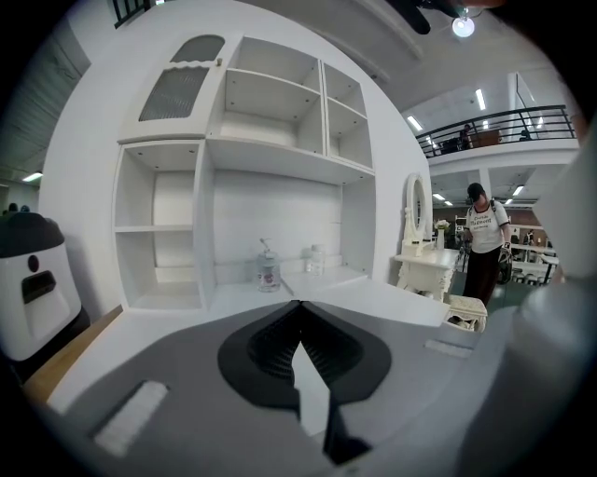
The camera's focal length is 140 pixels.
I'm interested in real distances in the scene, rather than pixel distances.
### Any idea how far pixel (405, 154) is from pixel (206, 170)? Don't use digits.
Sixty-eight inches

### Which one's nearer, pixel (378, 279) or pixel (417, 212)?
Pixel (378, 279)

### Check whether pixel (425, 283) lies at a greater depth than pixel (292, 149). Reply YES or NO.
YES

